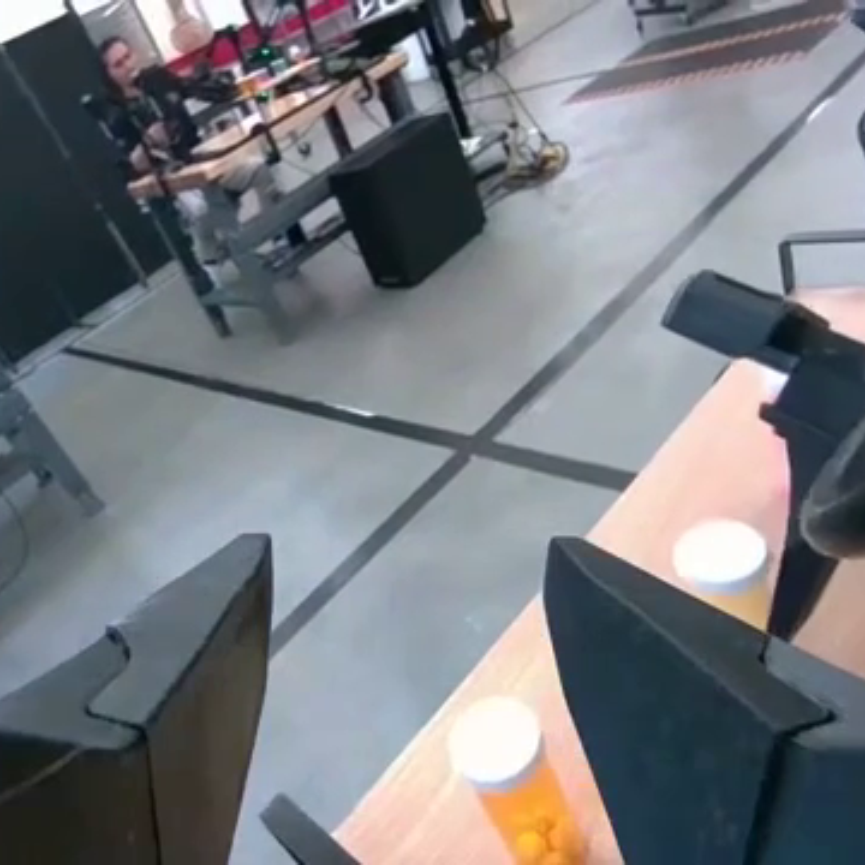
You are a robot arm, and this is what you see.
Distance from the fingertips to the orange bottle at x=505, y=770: one hundred twenty-three millimetres.
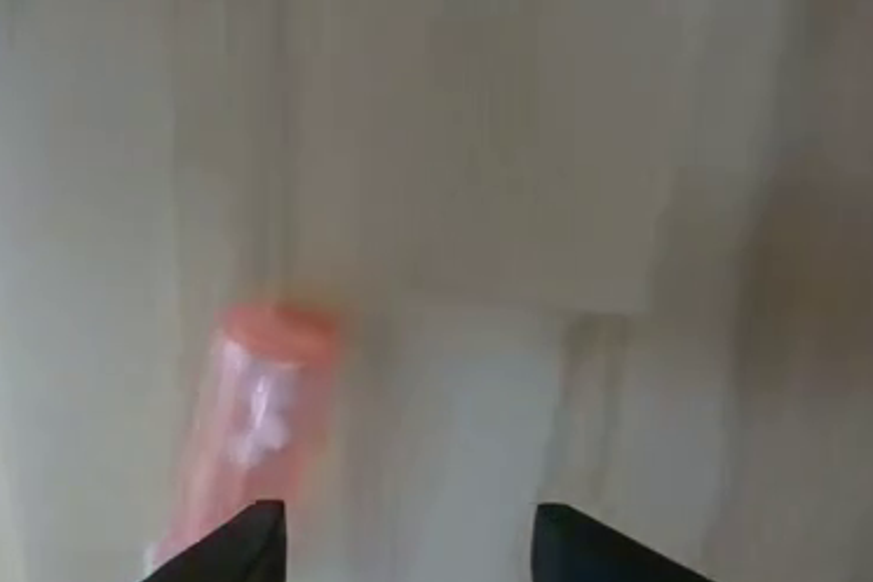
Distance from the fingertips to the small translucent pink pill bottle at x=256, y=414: fifty-three millimetres.
